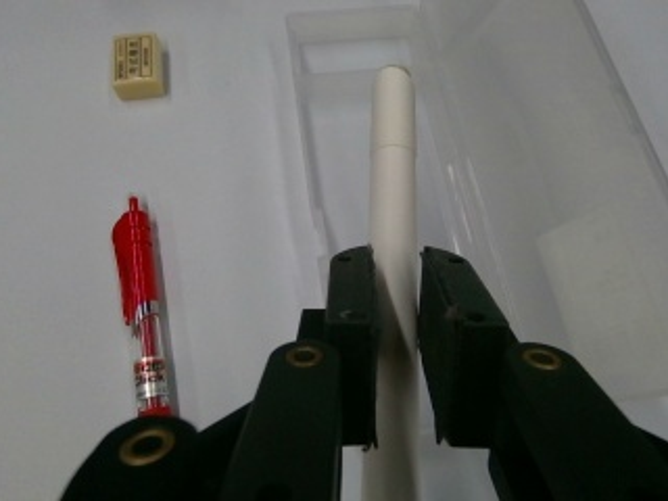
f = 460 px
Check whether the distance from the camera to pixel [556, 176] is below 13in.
Yes.
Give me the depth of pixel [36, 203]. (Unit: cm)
21.7cm.
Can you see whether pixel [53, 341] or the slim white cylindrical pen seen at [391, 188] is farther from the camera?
Pixel [53, 341].
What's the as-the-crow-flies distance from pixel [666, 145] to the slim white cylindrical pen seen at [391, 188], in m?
0.220m.
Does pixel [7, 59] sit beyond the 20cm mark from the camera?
Yes.
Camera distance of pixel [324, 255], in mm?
207mm.
